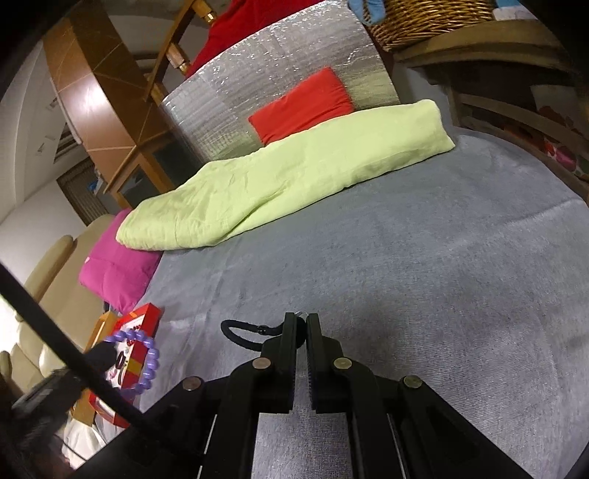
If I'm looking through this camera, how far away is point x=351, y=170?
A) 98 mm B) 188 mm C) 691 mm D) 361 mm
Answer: D)
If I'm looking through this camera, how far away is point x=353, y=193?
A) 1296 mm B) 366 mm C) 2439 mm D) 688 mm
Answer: B)
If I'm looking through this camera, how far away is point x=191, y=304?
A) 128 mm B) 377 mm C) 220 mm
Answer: B)
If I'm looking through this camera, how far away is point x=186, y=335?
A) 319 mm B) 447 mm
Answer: A)
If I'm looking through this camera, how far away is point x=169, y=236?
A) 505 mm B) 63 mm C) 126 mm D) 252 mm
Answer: A)
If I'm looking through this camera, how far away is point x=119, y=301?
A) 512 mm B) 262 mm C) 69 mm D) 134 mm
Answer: A)
